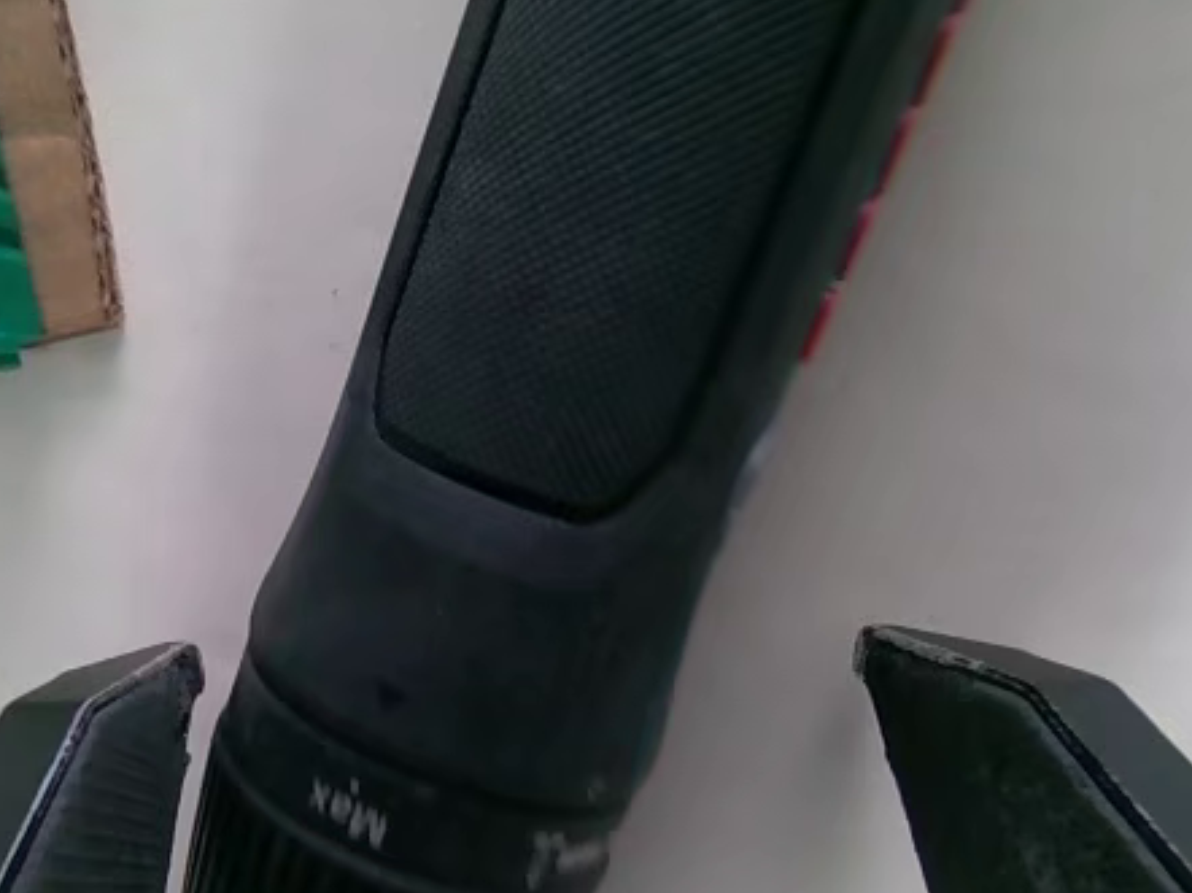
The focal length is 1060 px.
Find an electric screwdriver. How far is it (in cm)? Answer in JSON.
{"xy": [540, 454], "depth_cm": 7.9}
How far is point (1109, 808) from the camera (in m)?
0.067
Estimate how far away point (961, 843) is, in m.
0.085
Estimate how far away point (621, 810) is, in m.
0.094
